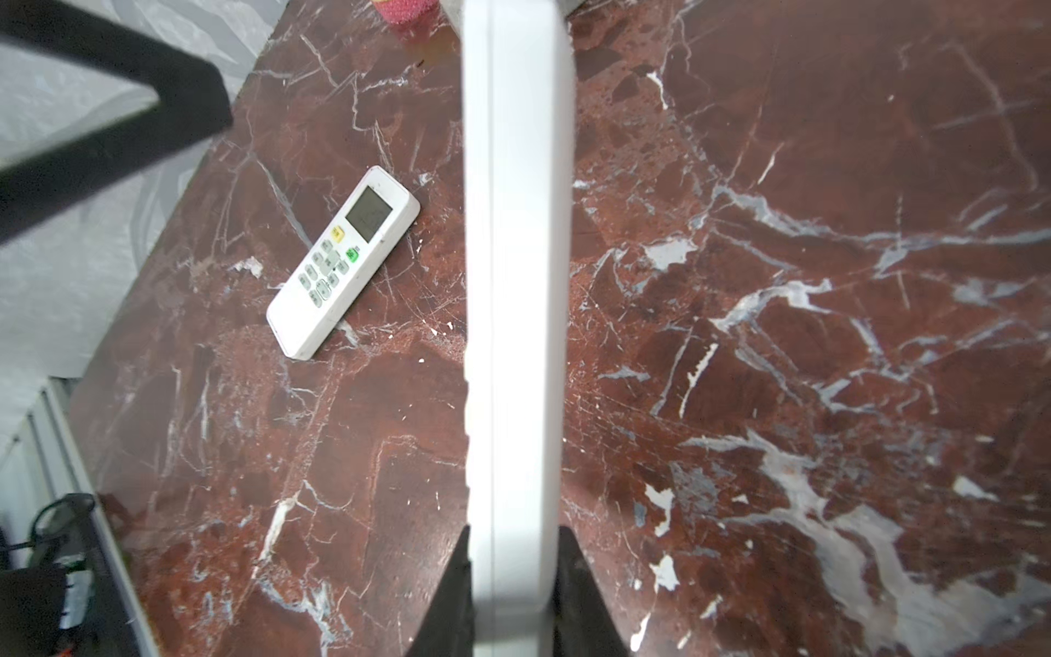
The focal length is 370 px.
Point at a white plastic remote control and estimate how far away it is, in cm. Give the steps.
Pixel: (377, 213)
Opposite edges: (280, 345), (399, 183)
Size in the image = sqrt((399 - 280)^2 + (345 - 183)^2) = 201 px
Physical size: about 13.0 cm
Distance from the camera = focal length * physical size / size in the image = 370 * 13.0 / 201 = 23.9 cm
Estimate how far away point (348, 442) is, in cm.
22.4
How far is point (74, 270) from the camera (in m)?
0.452
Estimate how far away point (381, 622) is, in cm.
18.2
